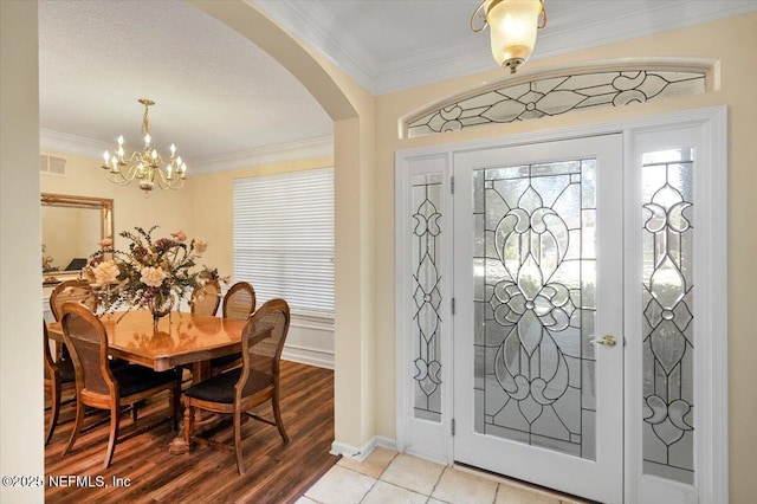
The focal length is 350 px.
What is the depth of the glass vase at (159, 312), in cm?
285.4
